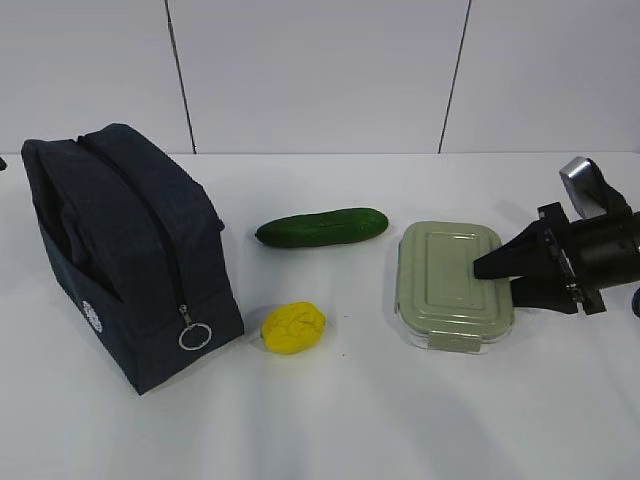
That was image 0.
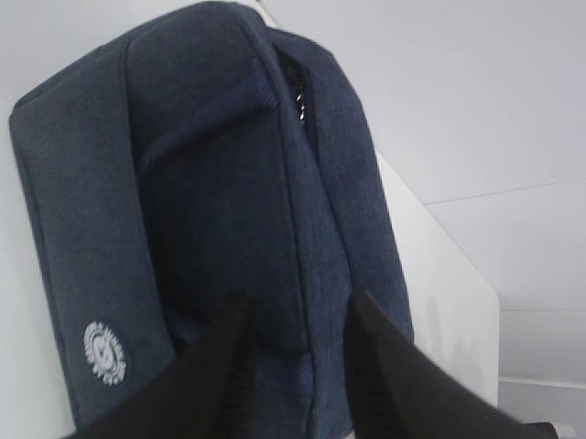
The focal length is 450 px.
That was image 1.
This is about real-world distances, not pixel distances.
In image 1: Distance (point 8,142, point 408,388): 0.204 meters
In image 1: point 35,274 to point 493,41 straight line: 0.384 meters
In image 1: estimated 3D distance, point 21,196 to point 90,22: 0.099 meters
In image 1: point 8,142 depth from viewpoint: 0.203 meters
